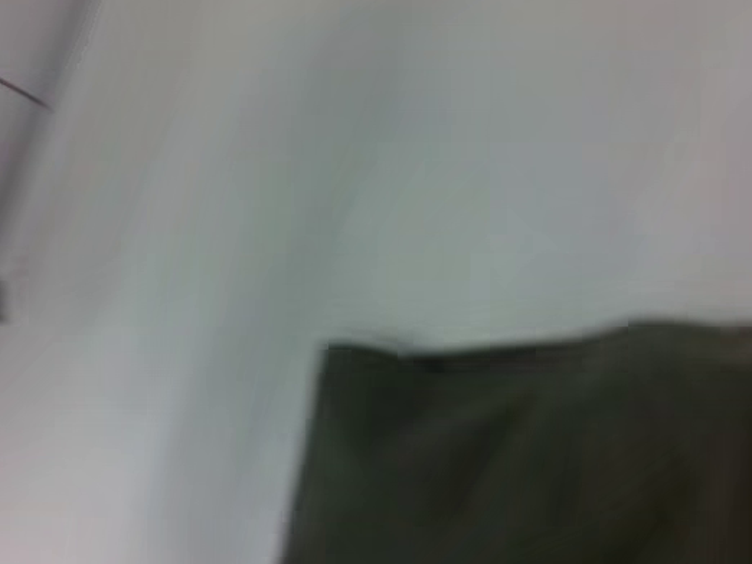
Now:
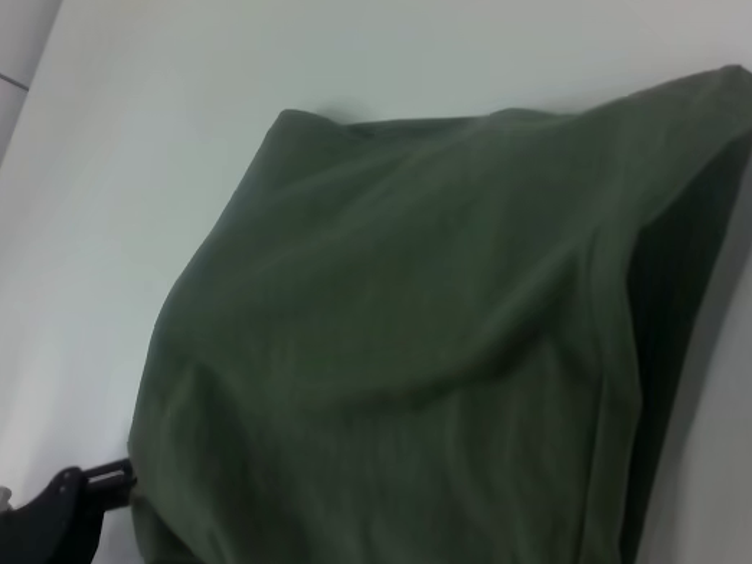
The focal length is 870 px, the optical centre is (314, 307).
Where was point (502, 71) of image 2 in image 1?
[582, 162]
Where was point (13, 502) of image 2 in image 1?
hidden
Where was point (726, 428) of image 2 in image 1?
out of view
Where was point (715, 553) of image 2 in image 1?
out of view
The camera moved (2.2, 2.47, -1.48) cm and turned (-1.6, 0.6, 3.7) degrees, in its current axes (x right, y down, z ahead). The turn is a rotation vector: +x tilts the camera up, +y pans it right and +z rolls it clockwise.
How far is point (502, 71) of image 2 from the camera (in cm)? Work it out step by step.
Same point in image 1: (582, 162)
Lens distortion: small
With the camera's turn undone = (582, 162) rotated by (1.6, -0.6, -3.7) degrees = (563, 121)
Shift in x = 563 - 502 = 61 px
Pixels from centre = 563 - 314 = 249 px
Depth = (focal length · move right - pixels from centre · move ahead) / shift = (870 · 2.2 - 249 · (-1.48)) / 61 = (1914 - (-368.52)) / 61 = 2282.52 / 61 = 37.4 cm
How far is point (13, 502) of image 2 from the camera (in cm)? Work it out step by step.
Same point in image 1: hidden, so can't triangulate
Depth ≈ 60.7 cm
